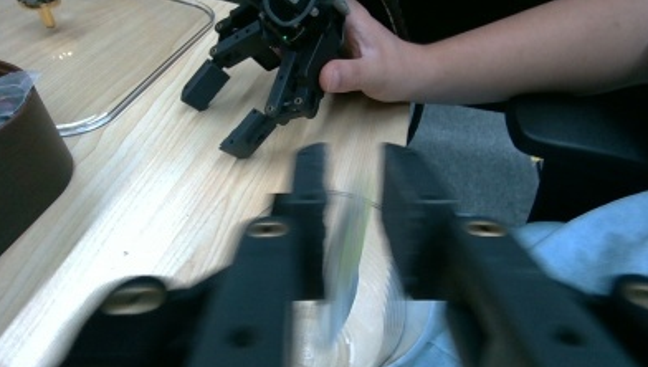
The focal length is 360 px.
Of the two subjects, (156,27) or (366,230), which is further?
(156,27)

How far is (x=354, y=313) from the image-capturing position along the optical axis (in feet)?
0.69

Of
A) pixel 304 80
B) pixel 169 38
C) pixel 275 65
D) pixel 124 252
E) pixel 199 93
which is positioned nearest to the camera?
pixel 124 252

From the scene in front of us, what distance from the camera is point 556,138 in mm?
304

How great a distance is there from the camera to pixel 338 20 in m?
0.26

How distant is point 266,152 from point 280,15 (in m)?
0.10

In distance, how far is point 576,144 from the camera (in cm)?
29.9

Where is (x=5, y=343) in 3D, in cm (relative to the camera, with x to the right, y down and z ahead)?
(-15.7, 7.9, 17.9)

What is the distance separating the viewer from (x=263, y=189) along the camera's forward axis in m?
0.27

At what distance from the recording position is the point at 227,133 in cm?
29.8

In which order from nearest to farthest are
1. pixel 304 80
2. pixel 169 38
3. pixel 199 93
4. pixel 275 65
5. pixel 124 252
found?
1. pixel 124 252
2. pixel 304 80
3. pixel 199 93
4. pixel 275 65
5. pixel 169 38

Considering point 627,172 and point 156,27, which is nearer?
point 627,172

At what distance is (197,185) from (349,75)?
13.6cm

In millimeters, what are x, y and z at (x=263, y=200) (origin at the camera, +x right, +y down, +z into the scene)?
(-43, 12, 258)

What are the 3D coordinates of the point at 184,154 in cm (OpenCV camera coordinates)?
(-10.7, -2.2, 27.6)

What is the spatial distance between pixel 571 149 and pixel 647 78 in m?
0.12

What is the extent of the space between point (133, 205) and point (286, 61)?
5.66 inches

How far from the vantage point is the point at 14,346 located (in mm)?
178

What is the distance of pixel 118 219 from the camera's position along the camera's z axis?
232 millimetres

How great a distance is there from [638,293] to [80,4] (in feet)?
1.68

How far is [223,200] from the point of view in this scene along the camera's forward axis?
0.831 feet
